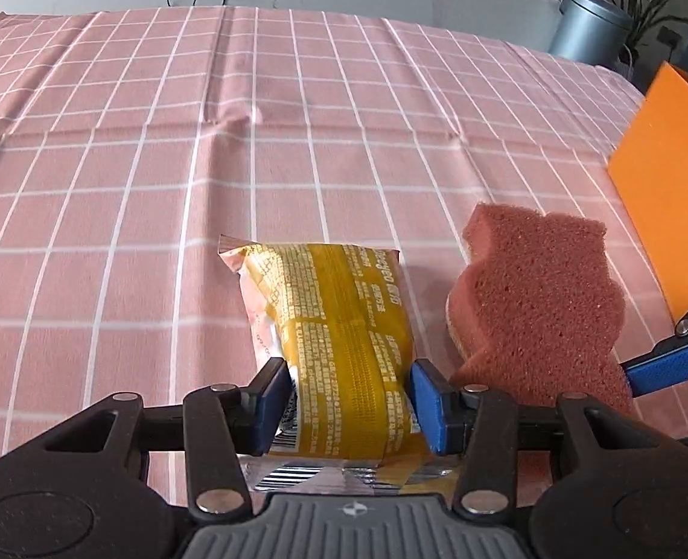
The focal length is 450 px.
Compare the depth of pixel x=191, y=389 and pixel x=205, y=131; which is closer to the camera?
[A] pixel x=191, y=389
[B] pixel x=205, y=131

A

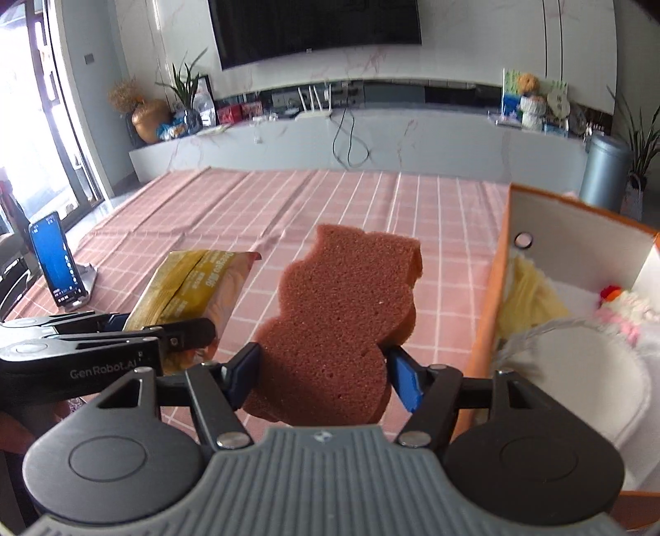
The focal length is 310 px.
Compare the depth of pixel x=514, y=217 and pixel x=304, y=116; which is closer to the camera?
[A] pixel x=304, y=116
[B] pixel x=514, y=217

B

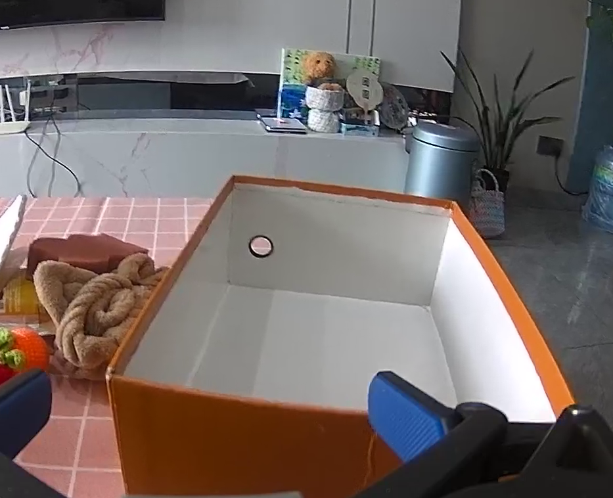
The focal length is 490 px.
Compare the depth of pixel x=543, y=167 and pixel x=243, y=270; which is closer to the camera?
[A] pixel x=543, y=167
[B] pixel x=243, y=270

B

